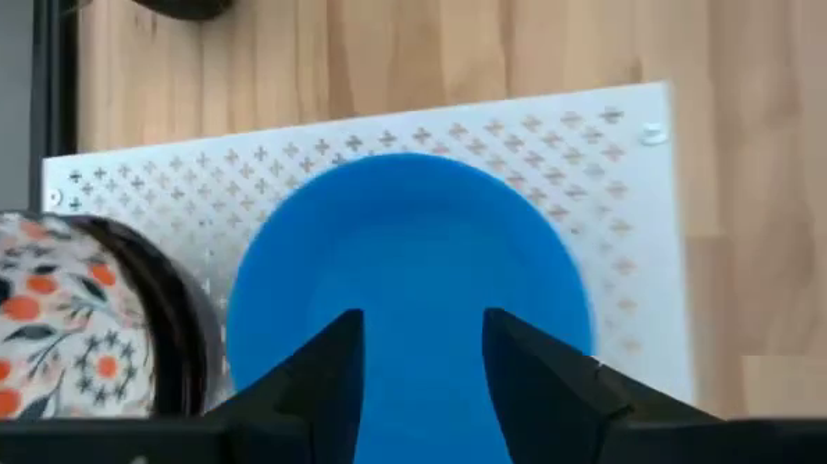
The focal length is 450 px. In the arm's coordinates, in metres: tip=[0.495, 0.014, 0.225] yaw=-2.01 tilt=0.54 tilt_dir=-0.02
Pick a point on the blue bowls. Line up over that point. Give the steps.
Blue bowls: at (410, 300)
Where the gripper would land: (453, 327)
Offset right in the image ≈ -0.017 m
Offset up in the image ≈ 0.010 m
Image right, in the arm's axes = (cos(yaw), sin(yaw)) = (cos(-2.01), sin(-2.01)) = (-0.425, -0.905)
Image up, in the arm's axes = (-sin(yaw), cos(yaw)) = (0.905, -0.425)
Move = offset right × image right + offset up × image up = -0.017 × (-0.425, -0.905) + 0.010 × (0.905, -0.425) = (0.016, 0.011) m
Goal = tip + move = (0.495, 0.014) + (0.016, 0.011) = (0.511, 0.025) m
Length of the move = √(0.016² + 0.011²) = 0.019 m
Lined up already (within 0.02 m)? 0.019 < 0.02, so yes
